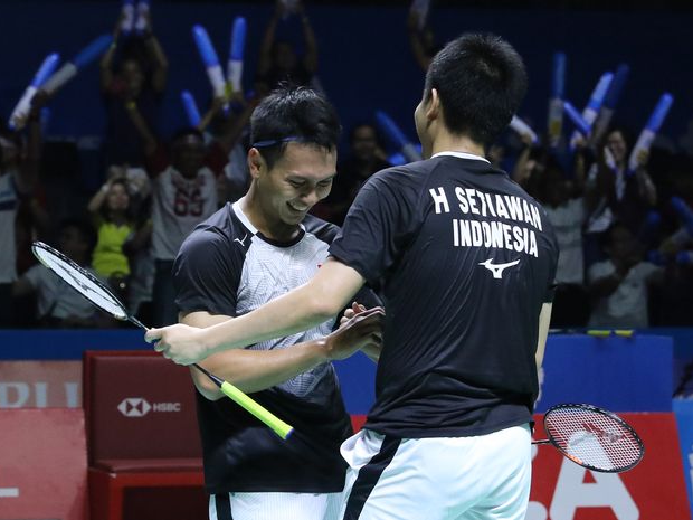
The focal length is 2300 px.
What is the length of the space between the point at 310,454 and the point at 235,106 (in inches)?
458

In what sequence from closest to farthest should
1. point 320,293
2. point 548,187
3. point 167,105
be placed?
point 320,293
point 548,187
point 167,105

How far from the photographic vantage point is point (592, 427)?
6.70 meters

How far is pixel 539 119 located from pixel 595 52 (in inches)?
42.6

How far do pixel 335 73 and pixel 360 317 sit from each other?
16.5m

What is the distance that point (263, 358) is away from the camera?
19.6 ft

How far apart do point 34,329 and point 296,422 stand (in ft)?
31.9

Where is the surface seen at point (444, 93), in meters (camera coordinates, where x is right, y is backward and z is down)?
(0.23, -5.47, -0.40)

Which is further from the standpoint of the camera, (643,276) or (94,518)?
(643,276)

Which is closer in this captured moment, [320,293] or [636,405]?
[320,293]

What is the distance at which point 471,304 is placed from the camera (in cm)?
535

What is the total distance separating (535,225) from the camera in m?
5.64

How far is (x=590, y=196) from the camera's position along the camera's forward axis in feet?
59.8

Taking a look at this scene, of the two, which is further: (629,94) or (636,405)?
(629,94)

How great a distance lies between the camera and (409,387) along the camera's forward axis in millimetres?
5371

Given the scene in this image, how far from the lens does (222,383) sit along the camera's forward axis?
19.3ft

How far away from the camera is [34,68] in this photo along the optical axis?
20725mm

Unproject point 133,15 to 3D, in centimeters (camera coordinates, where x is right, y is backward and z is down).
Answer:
(-170, -1830, -195)

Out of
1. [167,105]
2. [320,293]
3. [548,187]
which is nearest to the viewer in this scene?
[320,293]

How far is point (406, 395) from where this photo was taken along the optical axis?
17.7ft

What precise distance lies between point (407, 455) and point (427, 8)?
14.4 meters

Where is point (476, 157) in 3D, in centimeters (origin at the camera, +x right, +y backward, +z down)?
(31, -556, -25)

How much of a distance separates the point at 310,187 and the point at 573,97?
55.3 feet
